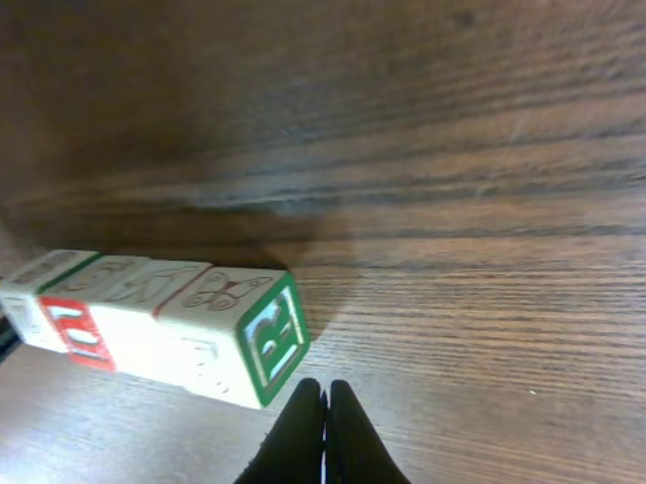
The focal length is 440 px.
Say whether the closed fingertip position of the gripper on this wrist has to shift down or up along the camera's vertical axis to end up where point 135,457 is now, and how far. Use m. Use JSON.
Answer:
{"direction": "down", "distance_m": 0.098}

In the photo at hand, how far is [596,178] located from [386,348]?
73mm

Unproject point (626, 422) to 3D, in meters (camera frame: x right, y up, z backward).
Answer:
(0.075, -0.044, -0.107)

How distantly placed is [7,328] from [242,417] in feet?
0.347

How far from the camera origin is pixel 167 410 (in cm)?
21.7

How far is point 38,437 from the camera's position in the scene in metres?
0.338

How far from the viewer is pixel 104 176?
15.4cm

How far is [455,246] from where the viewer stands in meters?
0.106

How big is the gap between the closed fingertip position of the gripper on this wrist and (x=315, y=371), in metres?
0.057

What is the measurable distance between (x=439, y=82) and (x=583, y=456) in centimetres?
10.5

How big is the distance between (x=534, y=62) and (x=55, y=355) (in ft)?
0.902

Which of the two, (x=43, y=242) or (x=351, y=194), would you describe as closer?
(x=351, y=194)

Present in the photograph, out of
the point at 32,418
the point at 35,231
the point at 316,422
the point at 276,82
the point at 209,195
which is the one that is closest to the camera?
the point at 316,422

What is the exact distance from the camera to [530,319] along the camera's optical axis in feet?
0.346

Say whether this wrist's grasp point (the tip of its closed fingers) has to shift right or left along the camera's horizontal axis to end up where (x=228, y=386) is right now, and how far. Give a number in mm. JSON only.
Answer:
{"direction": "left", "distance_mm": 26}

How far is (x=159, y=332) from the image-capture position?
0.124m

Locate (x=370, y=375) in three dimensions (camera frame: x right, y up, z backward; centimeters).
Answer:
(1.5, -4.3, -13.9)

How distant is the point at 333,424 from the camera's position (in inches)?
2.85

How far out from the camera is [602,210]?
88 millimetres

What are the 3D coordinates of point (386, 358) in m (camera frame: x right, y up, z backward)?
(0.019, -0.035, -0.133)

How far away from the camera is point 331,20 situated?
9.4cm

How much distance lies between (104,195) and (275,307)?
0.270ft

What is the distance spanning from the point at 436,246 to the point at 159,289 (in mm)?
85

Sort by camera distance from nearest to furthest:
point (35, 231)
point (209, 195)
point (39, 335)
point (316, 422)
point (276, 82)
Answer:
point (316, 422)
point (276, 82)
point (209, 195)
point (39, 335)
point (35, 231)

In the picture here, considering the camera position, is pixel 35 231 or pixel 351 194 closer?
pixel 351 194

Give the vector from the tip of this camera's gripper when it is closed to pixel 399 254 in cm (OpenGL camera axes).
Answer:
(2.0, 3.1, -1.9)

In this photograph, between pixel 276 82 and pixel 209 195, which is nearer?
pixel 276 82
